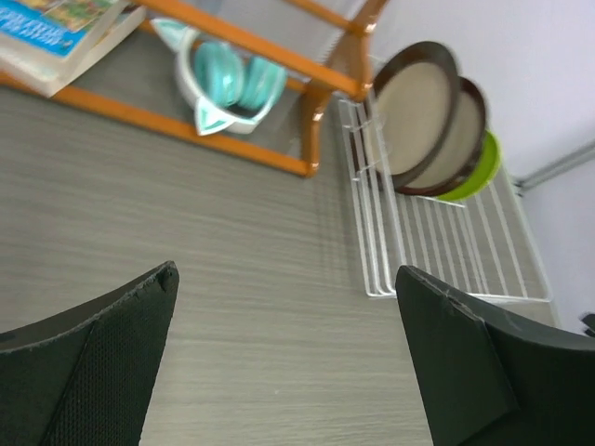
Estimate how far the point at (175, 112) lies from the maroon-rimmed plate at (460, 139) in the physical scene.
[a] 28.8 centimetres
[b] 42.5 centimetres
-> [b] 42.5 centimetres
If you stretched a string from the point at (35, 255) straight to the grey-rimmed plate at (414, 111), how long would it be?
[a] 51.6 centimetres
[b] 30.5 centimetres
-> [a] 51.6 centimetres
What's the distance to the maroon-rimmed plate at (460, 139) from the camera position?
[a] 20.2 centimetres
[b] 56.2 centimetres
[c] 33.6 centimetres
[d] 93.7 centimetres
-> [b] 56.2 centimetres
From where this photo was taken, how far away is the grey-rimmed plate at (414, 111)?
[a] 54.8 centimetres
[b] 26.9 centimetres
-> [a] 54.8 centimetres
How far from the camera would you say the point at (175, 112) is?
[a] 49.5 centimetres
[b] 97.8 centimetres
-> [a] 49.5 centimetres
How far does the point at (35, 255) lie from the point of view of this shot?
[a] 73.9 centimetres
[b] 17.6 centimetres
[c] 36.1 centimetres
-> [c] 36.1 centimetres
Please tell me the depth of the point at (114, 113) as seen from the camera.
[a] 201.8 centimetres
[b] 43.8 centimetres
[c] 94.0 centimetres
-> [b] 43.8 centimetres
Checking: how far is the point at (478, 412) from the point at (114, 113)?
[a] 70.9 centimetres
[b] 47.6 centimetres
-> [b] 47.6 centimetres
